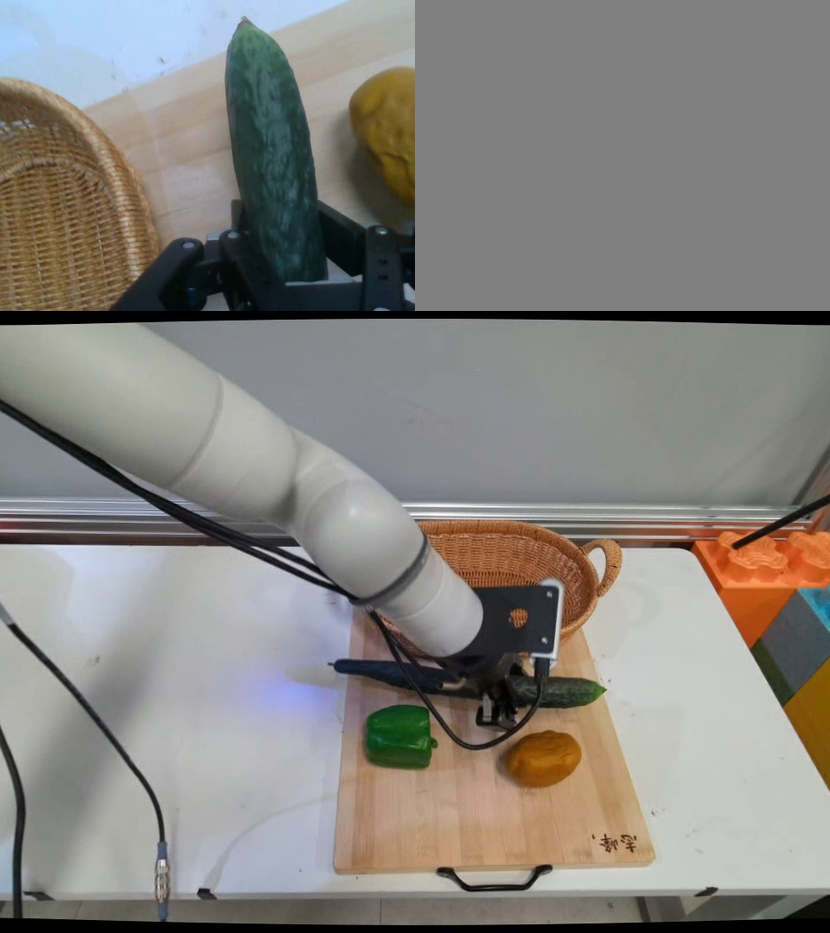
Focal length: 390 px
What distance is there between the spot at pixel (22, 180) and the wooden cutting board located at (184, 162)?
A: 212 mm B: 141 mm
B
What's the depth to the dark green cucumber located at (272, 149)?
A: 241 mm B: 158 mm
B
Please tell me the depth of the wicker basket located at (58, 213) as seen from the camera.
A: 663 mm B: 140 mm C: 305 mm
C
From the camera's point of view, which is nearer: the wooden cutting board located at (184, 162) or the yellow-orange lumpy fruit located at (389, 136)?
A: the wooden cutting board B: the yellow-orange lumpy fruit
B
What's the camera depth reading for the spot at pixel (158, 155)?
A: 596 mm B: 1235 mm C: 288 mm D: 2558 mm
C
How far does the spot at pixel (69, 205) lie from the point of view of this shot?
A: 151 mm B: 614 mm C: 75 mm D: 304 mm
D
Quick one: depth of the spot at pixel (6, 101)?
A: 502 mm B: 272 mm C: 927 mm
B
